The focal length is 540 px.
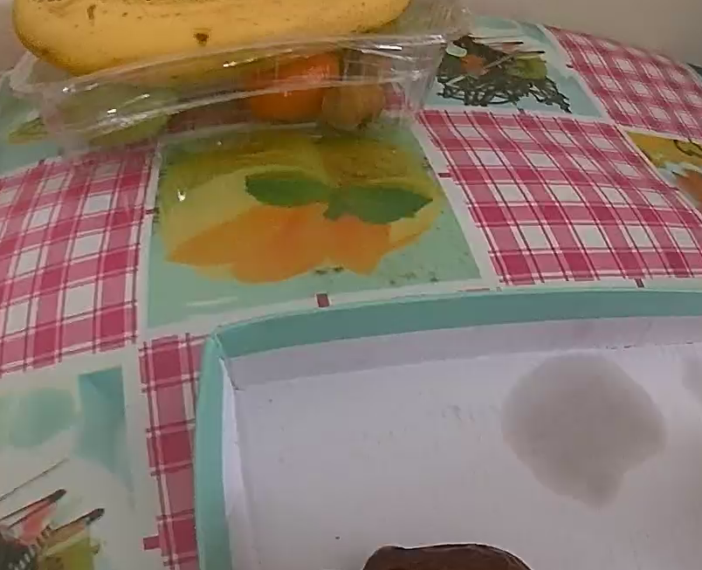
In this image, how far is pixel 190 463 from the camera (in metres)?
0.14

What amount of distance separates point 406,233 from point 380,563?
0.12 meters

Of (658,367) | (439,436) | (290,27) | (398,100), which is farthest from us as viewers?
(398,100)

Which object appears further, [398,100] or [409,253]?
[398,100]

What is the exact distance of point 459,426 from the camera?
5.99 inches

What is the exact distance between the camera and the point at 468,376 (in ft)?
0.53

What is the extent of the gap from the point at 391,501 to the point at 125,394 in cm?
8.8

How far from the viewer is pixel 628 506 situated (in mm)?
139

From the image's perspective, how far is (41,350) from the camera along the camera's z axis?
0.532 ft

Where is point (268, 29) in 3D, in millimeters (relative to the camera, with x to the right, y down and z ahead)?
(-34, -100, 190)

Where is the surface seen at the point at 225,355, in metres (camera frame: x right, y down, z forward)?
(-0.034, 0.018, 0.141)

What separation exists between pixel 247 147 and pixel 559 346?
0.15 metres

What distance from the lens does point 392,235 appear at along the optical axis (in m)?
0.20

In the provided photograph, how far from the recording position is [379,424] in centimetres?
15.1

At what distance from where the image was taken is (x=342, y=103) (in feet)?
0.74

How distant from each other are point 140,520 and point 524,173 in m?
0.20

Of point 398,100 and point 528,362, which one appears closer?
point 528,362

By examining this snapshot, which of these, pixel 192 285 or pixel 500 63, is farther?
pixel 500 63

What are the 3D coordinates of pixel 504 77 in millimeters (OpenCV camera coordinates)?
(83, -128, 295)

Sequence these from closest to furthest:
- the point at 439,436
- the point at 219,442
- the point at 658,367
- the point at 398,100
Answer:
the point at 219,442 < the point at 439,436 < the point at 658,367 < the point at 398,100

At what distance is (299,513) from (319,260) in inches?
3.38

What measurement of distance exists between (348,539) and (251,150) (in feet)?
0.54

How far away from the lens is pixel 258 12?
18.8 cm
